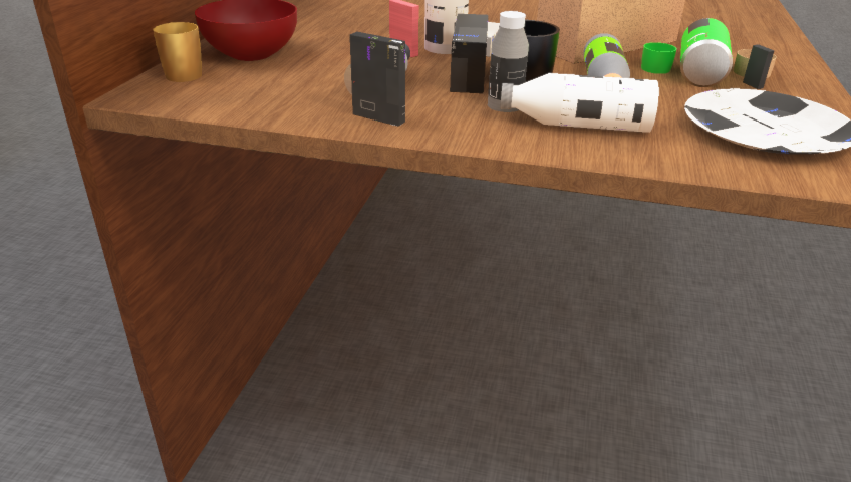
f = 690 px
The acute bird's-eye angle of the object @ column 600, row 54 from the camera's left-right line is 83°.
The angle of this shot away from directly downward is 57°.
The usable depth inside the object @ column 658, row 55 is 3 cm.
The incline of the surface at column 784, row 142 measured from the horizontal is 0°.
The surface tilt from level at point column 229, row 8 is 83°.
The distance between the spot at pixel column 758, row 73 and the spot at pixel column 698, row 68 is 8 cm.
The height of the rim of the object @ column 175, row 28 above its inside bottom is 6 cm.
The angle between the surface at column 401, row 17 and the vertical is 0°.
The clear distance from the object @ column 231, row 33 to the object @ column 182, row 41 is 2 cm.
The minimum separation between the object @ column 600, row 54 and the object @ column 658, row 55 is 4 cm.
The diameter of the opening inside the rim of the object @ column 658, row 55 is 4 cm.
